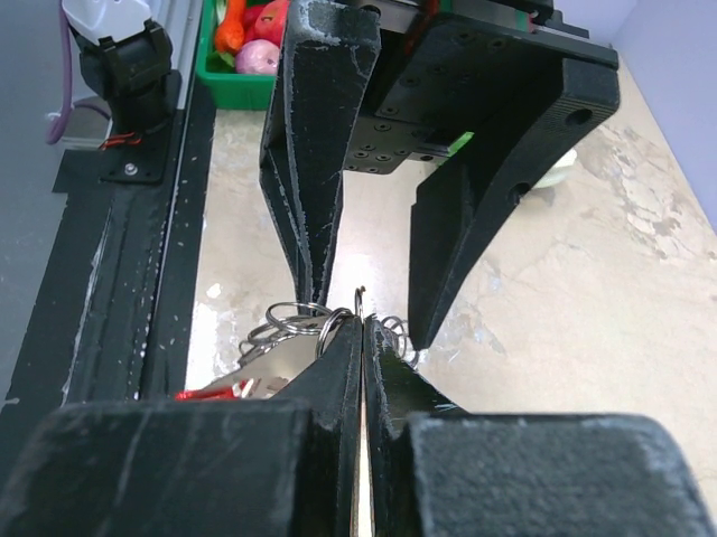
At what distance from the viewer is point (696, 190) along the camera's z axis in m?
0.664

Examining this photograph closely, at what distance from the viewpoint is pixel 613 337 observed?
0.523 meters

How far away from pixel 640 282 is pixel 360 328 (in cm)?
56.2

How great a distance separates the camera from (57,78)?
1.900 ft

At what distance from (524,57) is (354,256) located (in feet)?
1.336

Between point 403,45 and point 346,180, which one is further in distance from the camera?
point 346,180

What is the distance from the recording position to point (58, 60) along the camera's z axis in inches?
23.41

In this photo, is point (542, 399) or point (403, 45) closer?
point (403, 45)

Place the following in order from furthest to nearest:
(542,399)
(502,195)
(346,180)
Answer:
(346,180) > (542,399) > (502,195)

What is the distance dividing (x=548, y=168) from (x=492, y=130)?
23 mm

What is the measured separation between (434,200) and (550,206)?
1.587 feet

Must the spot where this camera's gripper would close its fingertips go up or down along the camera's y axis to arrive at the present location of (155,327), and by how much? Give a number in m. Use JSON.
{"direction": "down", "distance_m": 0.036}

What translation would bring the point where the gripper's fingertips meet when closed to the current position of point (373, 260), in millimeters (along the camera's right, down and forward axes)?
(9, -36, 376)

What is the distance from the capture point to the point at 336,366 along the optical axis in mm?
99

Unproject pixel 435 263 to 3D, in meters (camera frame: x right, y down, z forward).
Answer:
(0.027, -0.005, 0.178)

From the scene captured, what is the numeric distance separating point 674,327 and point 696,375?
6.1 cm

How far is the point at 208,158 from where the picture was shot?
563mm

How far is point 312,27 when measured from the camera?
0.327ft

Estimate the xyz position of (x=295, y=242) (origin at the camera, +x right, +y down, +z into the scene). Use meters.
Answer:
(-0.030, -0.014, 0.184)

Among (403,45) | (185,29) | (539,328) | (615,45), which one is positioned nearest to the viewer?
(403,45)

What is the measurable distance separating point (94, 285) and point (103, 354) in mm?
78

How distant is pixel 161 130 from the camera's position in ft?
1.830

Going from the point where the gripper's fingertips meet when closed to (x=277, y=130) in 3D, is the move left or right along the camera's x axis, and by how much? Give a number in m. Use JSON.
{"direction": "left", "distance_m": 0.031}

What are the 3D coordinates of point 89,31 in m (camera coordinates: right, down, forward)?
(-0.264, -0.231, 0.413)

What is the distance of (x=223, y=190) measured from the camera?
0.542 m

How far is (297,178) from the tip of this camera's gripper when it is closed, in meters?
0.054

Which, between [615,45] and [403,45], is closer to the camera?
[403,45]
